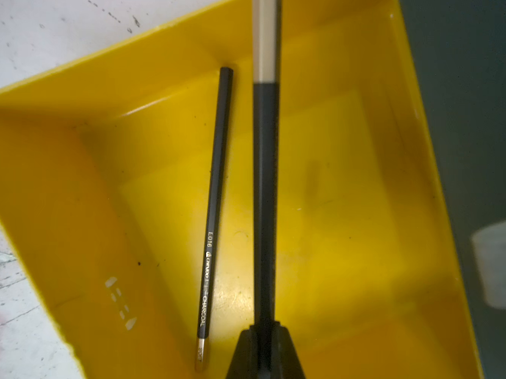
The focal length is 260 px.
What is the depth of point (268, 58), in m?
0.07
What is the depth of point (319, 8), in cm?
12.4
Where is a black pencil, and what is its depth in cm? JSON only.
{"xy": [227, 73], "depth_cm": 14.2}
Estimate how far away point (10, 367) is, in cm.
16.4
